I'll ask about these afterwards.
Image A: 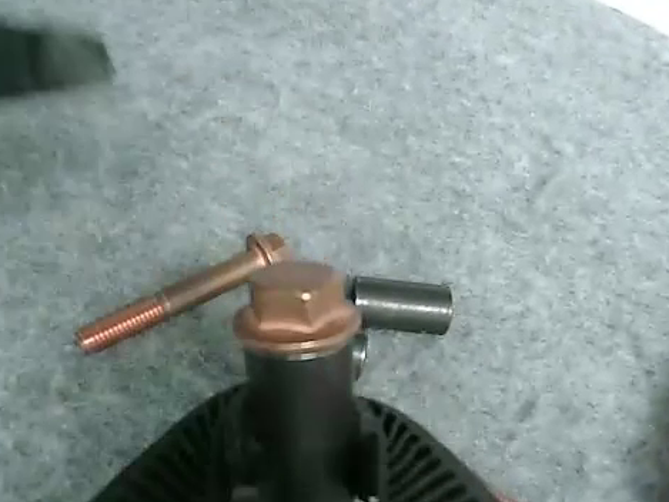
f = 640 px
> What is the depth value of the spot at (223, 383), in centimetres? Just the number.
20.0
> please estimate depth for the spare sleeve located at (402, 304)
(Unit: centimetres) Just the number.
21.6
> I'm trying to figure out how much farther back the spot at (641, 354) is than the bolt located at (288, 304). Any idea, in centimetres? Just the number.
12.9
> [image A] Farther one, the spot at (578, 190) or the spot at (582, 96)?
spot at (582, 96)
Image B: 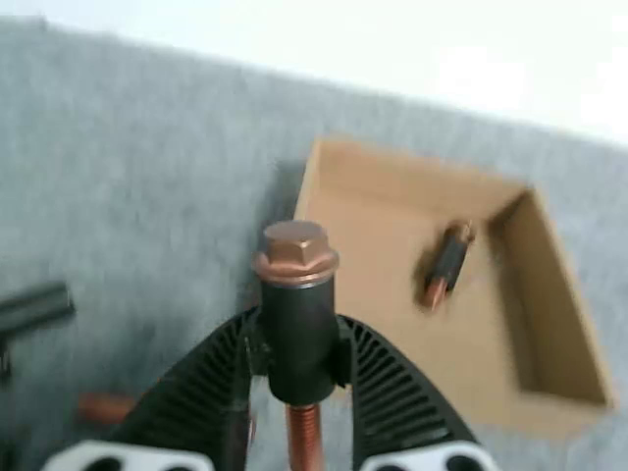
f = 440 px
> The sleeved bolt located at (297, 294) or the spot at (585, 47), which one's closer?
sleeved bolt located at (297, 294)
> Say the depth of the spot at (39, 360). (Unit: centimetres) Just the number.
19.5
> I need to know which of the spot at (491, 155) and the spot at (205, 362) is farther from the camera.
spot at (491, 155)
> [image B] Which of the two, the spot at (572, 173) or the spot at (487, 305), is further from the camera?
spot at (572, 173)
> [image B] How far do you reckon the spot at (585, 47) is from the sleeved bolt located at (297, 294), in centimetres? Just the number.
43.8
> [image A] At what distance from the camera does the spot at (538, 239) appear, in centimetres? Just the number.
26.5
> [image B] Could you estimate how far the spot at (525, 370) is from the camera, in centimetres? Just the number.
24.0
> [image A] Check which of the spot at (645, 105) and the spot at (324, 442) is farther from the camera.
spot at (645, 105)
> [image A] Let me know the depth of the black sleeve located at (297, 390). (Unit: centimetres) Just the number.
10.5
